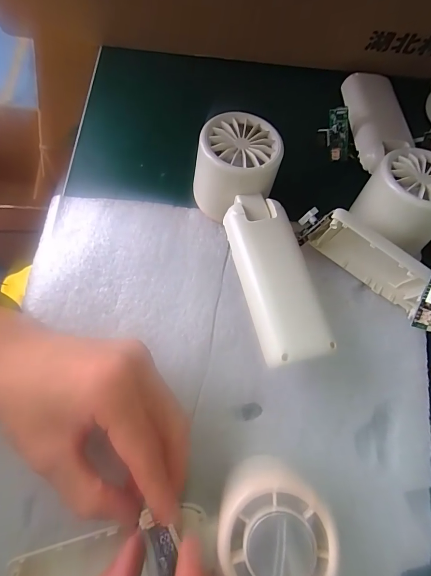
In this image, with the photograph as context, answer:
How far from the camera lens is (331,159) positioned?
274 mm

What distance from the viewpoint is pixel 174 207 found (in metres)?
0.255

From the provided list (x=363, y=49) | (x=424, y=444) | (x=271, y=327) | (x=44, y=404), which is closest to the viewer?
(x=44, y=404)

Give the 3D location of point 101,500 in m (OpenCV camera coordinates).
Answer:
(-0.055, 0.102, 0.162)

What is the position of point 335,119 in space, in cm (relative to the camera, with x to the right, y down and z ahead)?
(9.2, -12.8, 25.8)

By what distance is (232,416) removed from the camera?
219 millimetres

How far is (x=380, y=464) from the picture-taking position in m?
0.212

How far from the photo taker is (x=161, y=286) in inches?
9.33

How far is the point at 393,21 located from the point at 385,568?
14.38 inches

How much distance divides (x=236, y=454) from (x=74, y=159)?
251mm

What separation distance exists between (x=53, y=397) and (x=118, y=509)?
0.064 metres

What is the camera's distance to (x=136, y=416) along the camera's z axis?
160 millimetres

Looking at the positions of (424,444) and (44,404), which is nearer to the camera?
(44,404)

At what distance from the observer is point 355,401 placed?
0.221 meters

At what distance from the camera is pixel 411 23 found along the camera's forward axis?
0.251 meters

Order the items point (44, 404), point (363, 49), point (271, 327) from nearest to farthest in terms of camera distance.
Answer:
point (44, 404), point (271, 327), point (363, 49)

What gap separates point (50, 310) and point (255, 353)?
146 mm

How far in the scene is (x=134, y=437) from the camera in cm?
15.9

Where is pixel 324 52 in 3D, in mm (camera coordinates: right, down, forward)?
(91, -196, 282)

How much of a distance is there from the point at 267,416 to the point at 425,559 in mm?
119

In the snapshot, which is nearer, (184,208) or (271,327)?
(271,327)

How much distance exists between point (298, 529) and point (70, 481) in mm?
109

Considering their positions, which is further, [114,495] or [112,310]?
[112,310]
